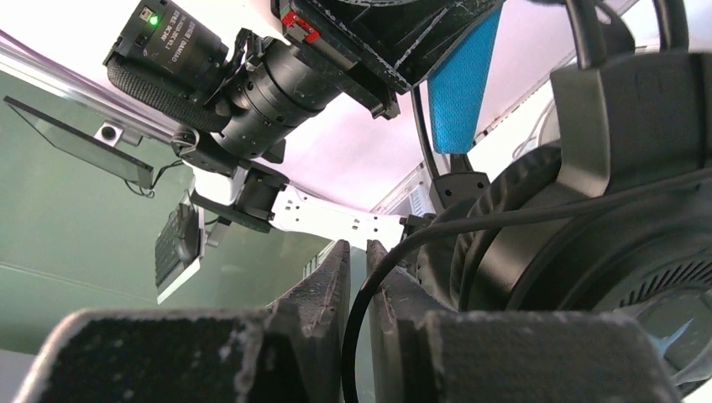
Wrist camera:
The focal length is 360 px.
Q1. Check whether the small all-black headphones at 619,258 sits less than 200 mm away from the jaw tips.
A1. Yes.

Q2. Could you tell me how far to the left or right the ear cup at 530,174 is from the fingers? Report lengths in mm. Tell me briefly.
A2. For the ear cup at 530,174: 56 mm to the right.

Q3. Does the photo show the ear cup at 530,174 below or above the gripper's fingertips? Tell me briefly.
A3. The ear cup at 530,174 appears above the gripper's fingertips in the photo.

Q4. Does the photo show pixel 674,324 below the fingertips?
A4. Yes.

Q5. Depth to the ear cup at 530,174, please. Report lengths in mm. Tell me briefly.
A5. The camera is 115 mm from the ear cup at 530,174.

